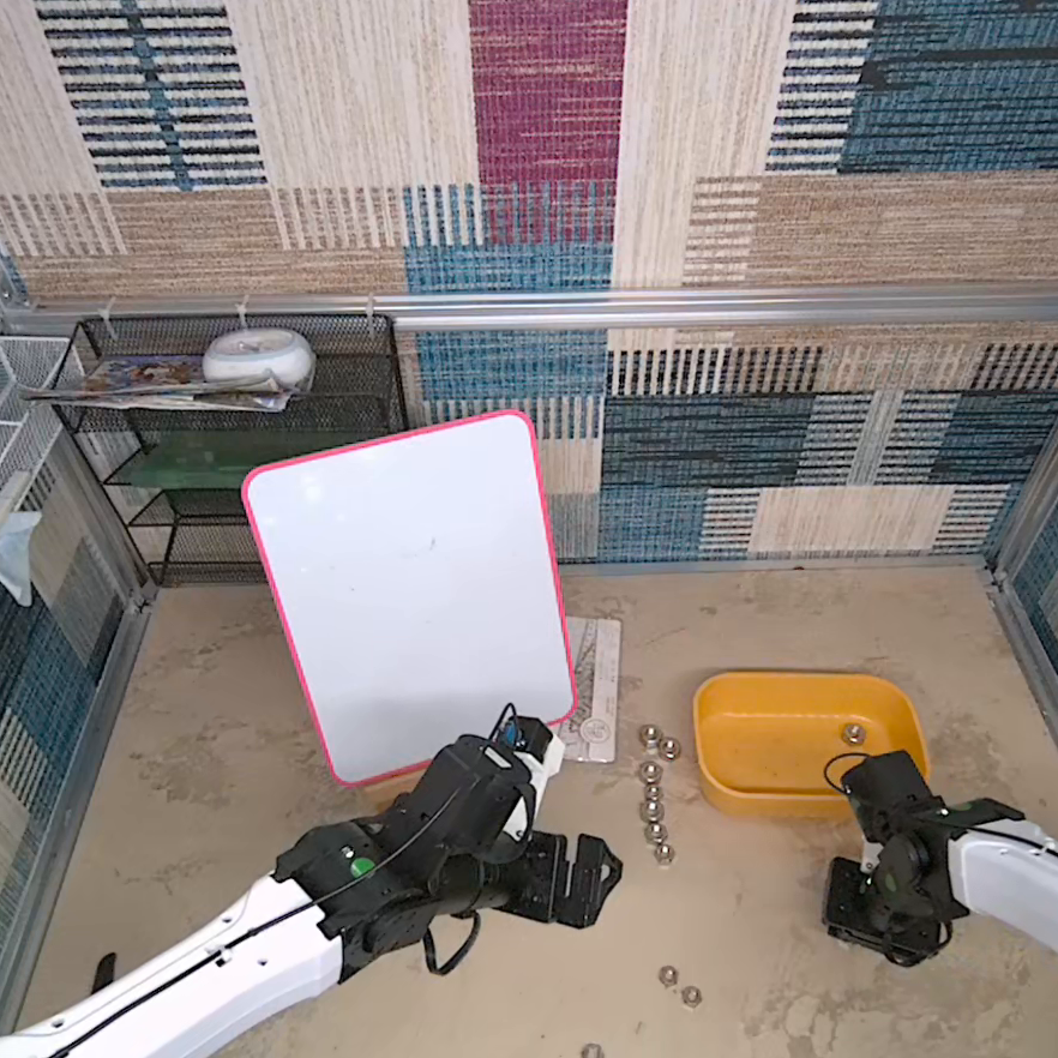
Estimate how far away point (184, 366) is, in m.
0.95
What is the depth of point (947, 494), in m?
1.19
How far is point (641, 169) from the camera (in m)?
0.86
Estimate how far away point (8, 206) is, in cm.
87.5
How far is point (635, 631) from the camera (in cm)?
116.0
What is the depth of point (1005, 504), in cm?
120.5
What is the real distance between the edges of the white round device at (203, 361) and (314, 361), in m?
0.11
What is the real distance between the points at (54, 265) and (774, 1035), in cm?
103.9
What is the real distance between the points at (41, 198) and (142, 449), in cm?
27.5
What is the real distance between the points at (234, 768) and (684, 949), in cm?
53.8
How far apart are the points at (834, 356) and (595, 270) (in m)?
0.30
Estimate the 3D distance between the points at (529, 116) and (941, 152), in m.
0.39
